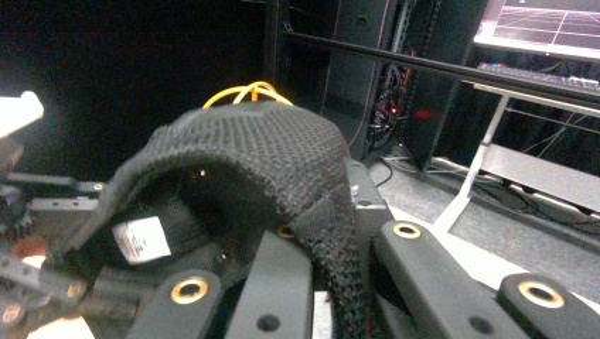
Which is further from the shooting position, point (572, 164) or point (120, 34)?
point (572, 164)

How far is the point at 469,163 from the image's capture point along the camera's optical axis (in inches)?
79.60

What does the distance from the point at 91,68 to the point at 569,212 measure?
245.5cm

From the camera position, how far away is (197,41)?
4.079 ft

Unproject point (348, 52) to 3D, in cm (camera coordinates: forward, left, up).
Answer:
(125.4, -20.2, 47.6)

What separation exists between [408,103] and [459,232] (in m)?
0.936

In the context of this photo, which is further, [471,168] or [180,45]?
[471,168]

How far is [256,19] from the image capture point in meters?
1.402

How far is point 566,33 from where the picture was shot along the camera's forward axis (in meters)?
1.242

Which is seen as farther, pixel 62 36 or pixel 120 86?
pixel 120 86

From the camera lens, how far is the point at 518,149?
5.603ft

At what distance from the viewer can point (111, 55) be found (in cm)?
103.9

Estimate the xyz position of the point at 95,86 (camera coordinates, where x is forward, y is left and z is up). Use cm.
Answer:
(105.0, 70.1, 28.4)

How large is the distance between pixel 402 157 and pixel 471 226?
71.2 centimetres

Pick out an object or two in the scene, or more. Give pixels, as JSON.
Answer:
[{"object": "pale label", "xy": [142, 239]}]

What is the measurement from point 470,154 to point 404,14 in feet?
3.240

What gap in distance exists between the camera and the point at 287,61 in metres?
1.558

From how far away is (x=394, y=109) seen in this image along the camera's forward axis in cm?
209.4
